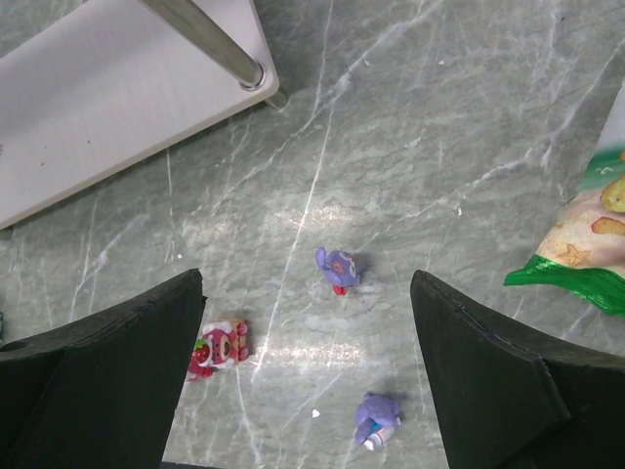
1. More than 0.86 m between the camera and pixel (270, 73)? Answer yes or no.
No.
